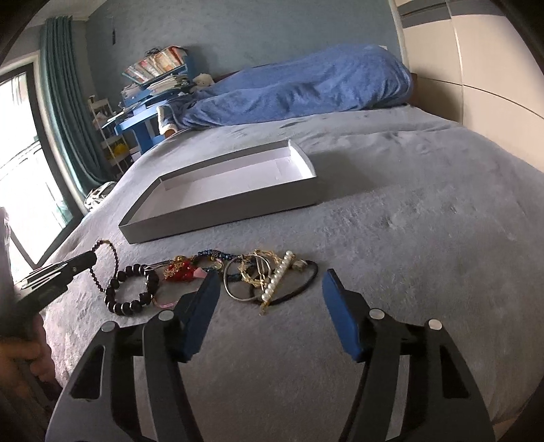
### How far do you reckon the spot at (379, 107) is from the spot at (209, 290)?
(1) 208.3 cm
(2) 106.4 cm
2

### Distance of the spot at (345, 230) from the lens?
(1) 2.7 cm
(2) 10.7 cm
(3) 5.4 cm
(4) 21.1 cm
4

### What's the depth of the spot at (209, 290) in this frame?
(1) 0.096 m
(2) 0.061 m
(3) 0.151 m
1

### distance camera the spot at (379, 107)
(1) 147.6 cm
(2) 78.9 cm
2

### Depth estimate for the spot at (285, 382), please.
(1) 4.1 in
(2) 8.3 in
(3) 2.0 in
1

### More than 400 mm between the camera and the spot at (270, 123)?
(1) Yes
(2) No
1

